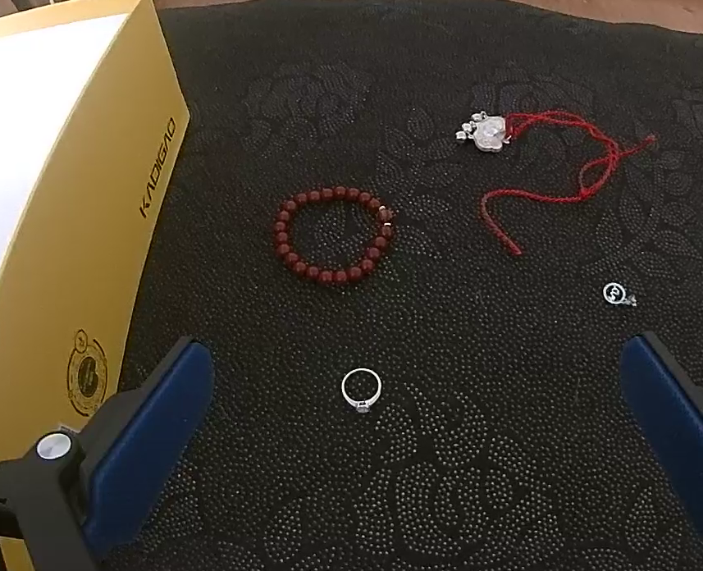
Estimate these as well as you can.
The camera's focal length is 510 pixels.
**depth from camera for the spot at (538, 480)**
21.1 centimeters from the camera.

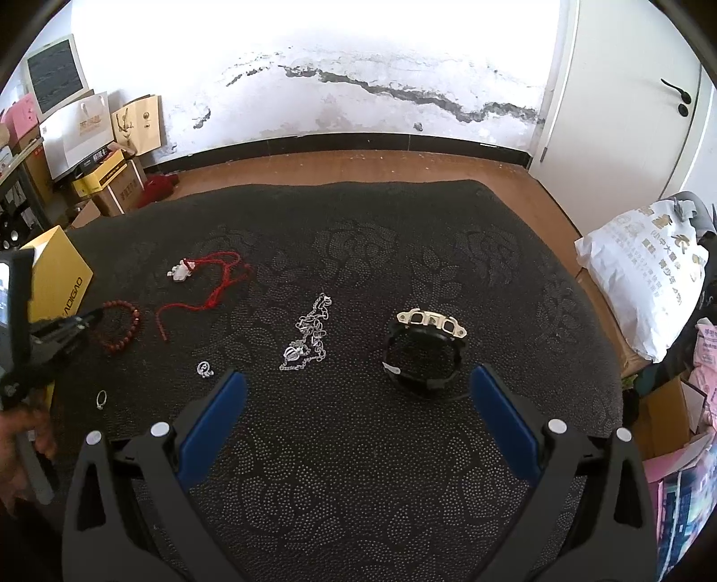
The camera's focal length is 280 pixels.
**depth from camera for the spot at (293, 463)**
16.9 centimeters from the camera.

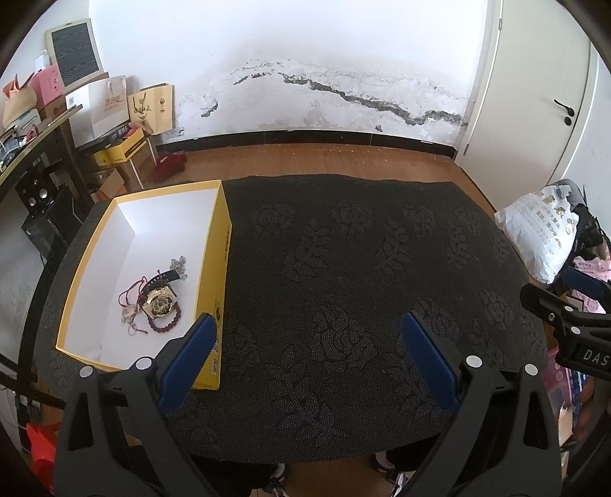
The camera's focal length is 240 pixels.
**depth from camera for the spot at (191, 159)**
146.1 centimeters from the camera.

